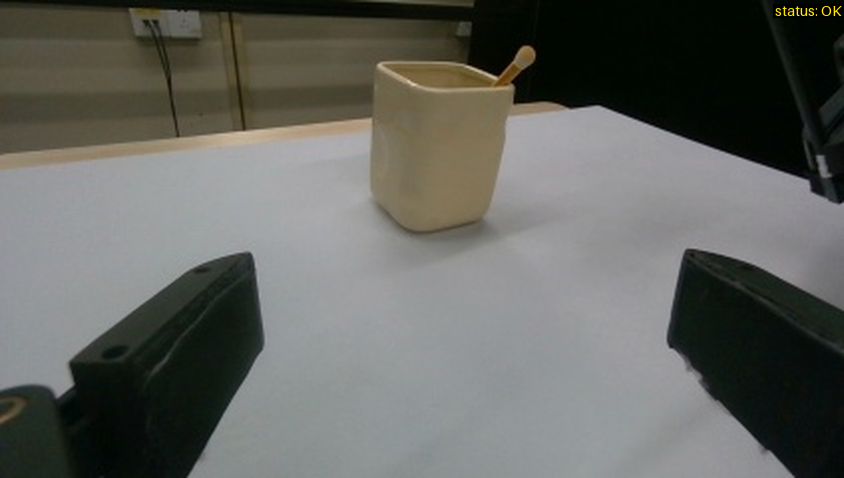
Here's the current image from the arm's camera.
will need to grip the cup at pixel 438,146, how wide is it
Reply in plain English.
9.6 cm wide.
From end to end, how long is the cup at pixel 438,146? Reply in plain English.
Roughly 13.6 cm at its longest.
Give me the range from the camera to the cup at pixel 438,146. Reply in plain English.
Around 28.5 cm.
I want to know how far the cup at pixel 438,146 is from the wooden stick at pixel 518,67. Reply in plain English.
7.8 cm or so.
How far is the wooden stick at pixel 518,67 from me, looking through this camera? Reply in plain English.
About 29.1 cm from the camera.
